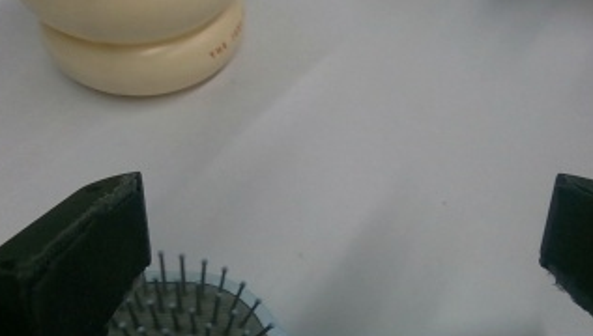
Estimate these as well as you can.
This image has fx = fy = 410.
Prompt: Quick one: depth of the spot at pixel (53, 331)? A rough figure will do.
Response: 6 centimetres

Prompt: How much distance lies between the spot at pixel (113, 241) and the spot at pixel (85, 116), point to point? A rough figure will do.
Response: 15 centimetres

Prompt: the depth at the spot at pixel (8, 224)? A rough figure will do.
Response: 17 centimetres

